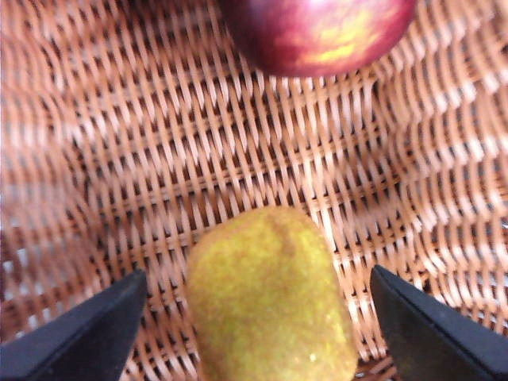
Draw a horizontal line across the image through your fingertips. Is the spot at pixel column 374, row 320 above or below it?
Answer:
Below.
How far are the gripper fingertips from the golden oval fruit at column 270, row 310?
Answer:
1.7 centimeters.
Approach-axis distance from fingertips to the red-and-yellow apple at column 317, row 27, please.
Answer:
1.0 centimeters.
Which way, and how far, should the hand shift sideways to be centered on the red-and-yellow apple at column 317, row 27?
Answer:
Right 1.6 centimeters.
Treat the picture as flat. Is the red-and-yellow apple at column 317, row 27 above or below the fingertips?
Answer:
Above.
